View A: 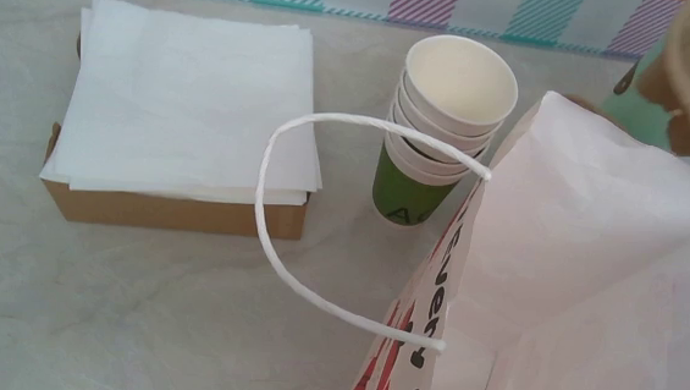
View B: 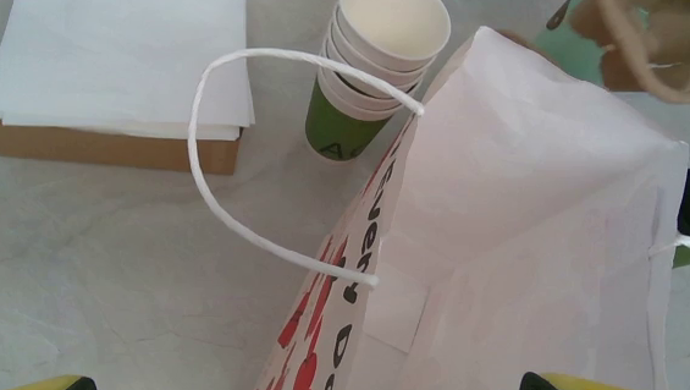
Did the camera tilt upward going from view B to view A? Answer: yes
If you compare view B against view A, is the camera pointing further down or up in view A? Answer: up
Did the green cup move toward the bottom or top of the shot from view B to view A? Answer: bottom
